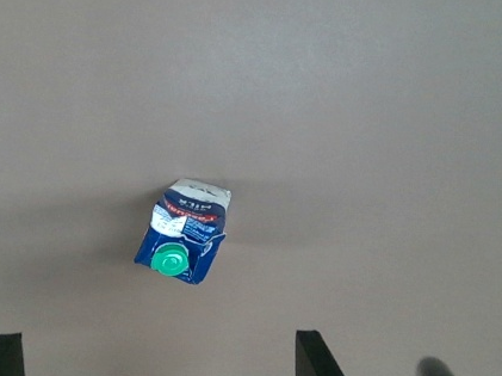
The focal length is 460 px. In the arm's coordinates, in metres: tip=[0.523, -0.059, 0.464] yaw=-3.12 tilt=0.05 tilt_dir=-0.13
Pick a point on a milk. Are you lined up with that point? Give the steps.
Milk: pixel (185, 230)
Spot straight below the gripper: (194, 182)
Offset right in the picture ≈ -0.005 m
Offset up in the picture ≈ -0.025 m
Picture right, in the arm's axes = (cos(yaw), sin(yaw)) = (cos(-3.12), sin(-3.12)) = (-1.000, -0.022)
Picture up, in the arm's axes = (-sin(yaw), cos(yaw)) = (0.022, -1.000)
Move = offset right × picture right + offset up × picture up = -0.005 × (-1.000, -0.022) + (-0.025) × (0.022, -1.000) = (0.004, 0.025) m
New position = tip + move = (0.523, -0.059) + (0.004, 0.025) = (0.527, -0.034) m
Length of the move = √(0.004² + 0.025²) = 0.025 m
Lined up (within 0.02 m)? 0.025 ≥ 0.02, so no
